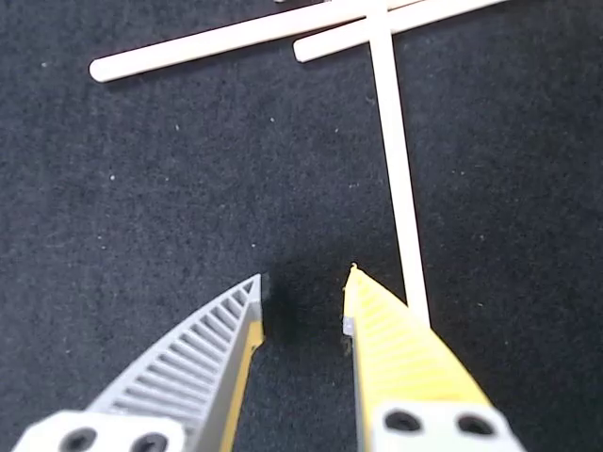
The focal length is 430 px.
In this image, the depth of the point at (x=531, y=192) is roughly 12.1 cm.
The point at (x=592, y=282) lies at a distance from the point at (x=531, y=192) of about 3.1 cm.
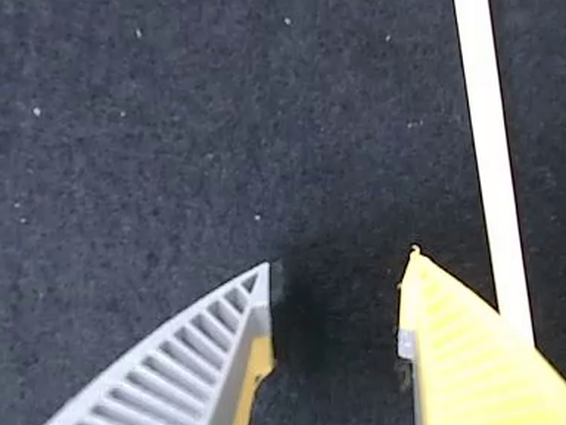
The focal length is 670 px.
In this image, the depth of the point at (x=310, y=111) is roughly 12.2 cm.
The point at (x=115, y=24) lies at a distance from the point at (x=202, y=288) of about 5.1 cm.
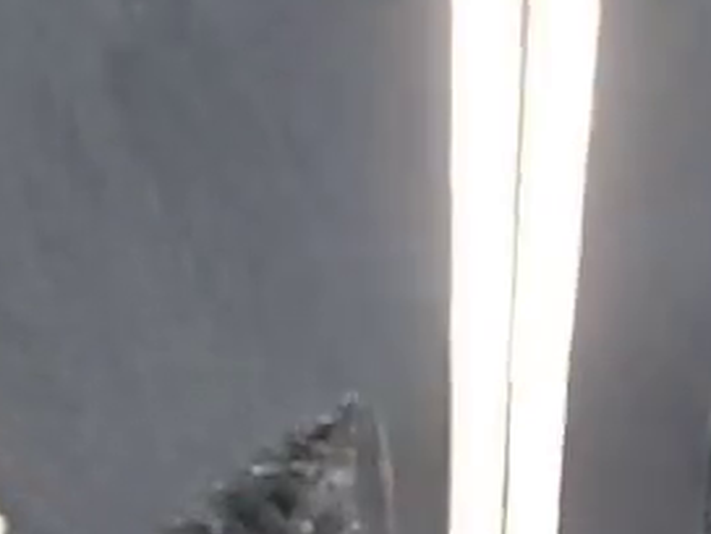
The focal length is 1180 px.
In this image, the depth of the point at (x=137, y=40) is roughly 13.0 cm.
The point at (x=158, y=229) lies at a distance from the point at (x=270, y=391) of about 2.5 cm.
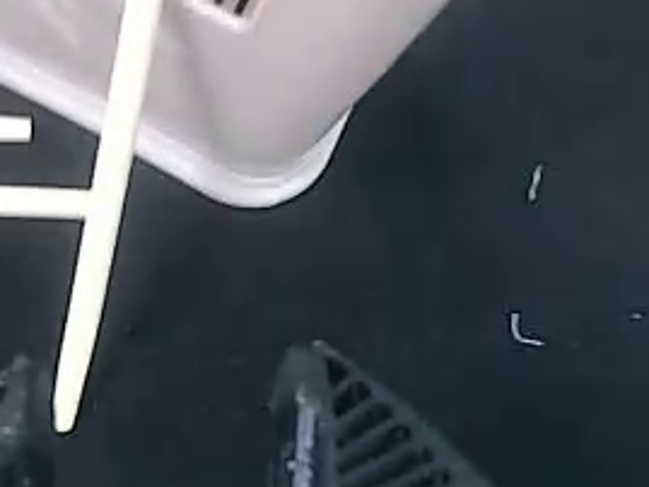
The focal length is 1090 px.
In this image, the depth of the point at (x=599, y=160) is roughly 26.1 cm.
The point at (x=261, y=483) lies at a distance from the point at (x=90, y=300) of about 5.1 cm.
